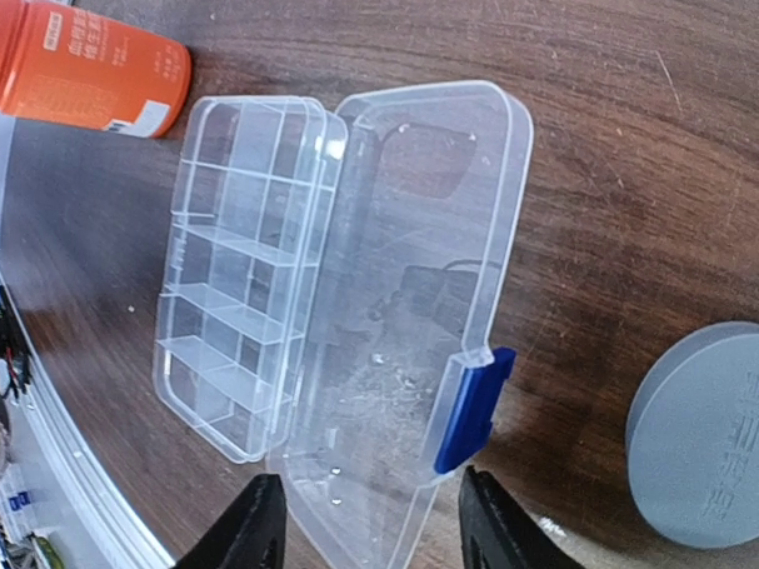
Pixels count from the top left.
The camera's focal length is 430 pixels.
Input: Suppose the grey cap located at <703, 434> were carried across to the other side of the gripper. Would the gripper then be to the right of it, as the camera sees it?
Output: yes
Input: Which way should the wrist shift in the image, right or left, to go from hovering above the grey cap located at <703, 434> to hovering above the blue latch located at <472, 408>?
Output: left
